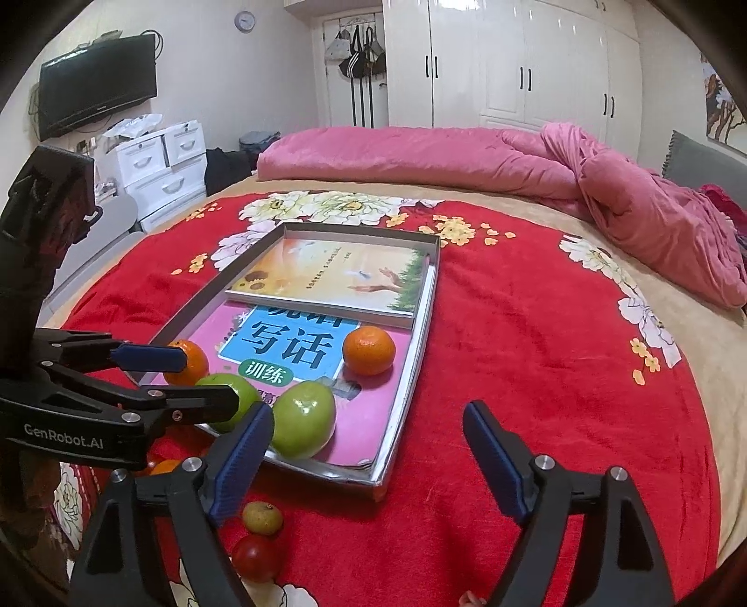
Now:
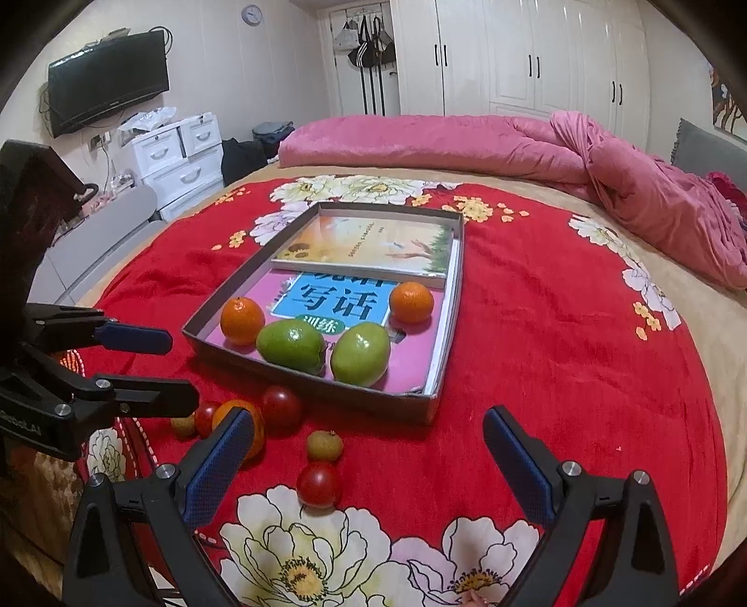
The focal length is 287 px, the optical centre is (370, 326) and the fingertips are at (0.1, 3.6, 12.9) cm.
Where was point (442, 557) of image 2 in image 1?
out of view
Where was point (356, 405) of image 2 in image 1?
[296, 476]
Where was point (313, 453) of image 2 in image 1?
[248, 526]
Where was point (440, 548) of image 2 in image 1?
out of view
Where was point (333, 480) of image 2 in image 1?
[269, 555]
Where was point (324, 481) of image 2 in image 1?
[259, 557]
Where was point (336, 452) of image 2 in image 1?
[272, 527]
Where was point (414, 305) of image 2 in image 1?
[369, 356]
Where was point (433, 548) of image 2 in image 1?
out of view
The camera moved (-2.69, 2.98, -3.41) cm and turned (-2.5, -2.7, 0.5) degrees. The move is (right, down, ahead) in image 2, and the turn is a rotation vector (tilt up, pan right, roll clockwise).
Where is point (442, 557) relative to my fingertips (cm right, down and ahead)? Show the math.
Same point in image 1: out of view, so can't triangulate
Depth by eye ≈ 11.6 cm
Right of the camera ≈ 4.0 cm
Down from the camera ≈ 12.7 cm
From the fingertips = (right, down, depth) − fingertips = (4.0, 12.7, 11.6) − (0.1, 3.6, 12.9) = (3.9, 9.1, -1.3) cm
Would closing now pinch that exact spot? no
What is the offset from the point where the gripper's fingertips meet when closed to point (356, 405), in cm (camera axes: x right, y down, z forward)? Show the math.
Same point in image 1: (296, 476)
Lens distortion: too large to triangulate
Depth by eye ≈ 19.1 cm
Right of the camera ≈ -1.0 cm
Down from the camera ≈ 5.4 cm
From the fingertips = (right, down, depth) − fingertips = (-1.0, 5.4, 19.1) − (0.1, 3.6, 12.9) = (-1.1, 1.8, 6.2) cm
Would closing now pinch that exact spot? no
